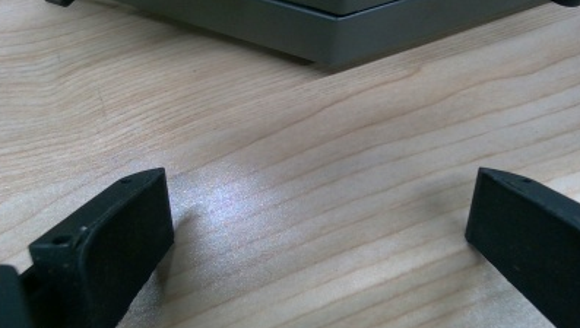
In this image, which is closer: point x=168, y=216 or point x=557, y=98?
point x=168, y=216
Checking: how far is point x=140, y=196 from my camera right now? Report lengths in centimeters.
7.5 centimetres
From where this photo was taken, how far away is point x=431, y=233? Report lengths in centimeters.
9.8 centimetres
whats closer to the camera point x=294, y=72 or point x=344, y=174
point x=344, y=174
